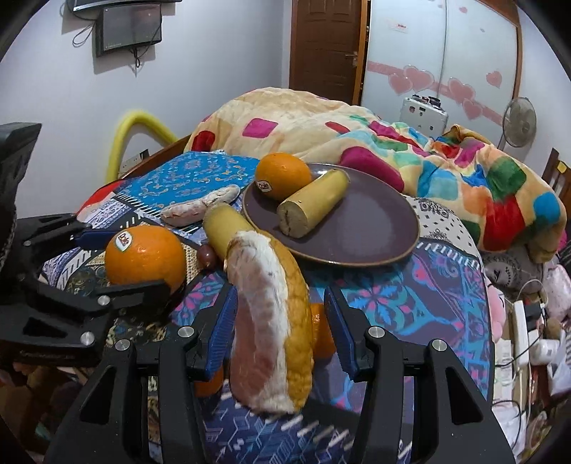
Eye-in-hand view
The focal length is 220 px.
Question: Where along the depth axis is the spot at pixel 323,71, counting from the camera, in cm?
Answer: about 201.0cm

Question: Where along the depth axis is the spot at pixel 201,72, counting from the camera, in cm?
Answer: about 121.2cm

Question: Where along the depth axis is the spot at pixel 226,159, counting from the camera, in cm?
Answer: about 35.3cm

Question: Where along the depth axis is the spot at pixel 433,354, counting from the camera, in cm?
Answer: about 5.7cm

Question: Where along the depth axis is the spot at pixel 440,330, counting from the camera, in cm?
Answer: about 13.6cm

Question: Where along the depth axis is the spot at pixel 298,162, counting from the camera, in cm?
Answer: about 23.0cm

